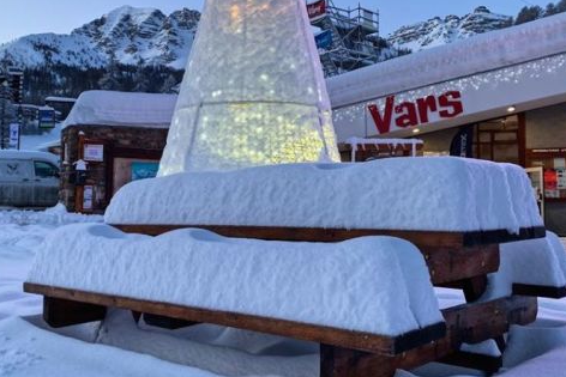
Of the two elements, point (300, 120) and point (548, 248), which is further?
point (300, 120)

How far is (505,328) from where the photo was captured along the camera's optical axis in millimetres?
2543

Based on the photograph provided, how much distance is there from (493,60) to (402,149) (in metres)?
3.34

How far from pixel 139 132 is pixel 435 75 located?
8.94m

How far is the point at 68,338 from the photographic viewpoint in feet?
8.57

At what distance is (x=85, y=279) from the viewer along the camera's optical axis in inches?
97.8

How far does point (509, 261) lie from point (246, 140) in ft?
6.23

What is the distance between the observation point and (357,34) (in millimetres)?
36181

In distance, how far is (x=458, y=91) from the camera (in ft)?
45.0

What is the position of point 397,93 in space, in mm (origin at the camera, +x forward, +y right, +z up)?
(14419, 3156, 2613)

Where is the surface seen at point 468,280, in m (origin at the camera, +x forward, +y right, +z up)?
(2.52, 0.91, -0.45)

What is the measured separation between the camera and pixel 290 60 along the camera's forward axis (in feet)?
12.7

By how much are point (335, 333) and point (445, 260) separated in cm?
72

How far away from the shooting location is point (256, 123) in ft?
12.2

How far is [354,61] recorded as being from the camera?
34640 millimetres

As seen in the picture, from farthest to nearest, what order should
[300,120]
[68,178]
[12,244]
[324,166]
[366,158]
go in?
1. [68,178]
2. [366,158]
3. [12,244]
4. [300,120]
5. [324,166]

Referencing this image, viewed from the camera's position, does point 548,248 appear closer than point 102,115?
Yes

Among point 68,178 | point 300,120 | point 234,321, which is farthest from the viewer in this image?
point 68,178

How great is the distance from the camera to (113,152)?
51.4 ft

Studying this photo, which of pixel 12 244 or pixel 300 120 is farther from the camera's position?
pixel 12 244

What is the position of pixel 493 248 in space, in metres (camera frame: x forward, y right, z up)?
(2.40, 0.97, -0.28)

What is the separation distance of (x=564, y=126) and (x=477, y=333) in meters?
14.0

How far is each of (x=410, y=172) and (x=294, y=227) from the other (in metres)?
0.56
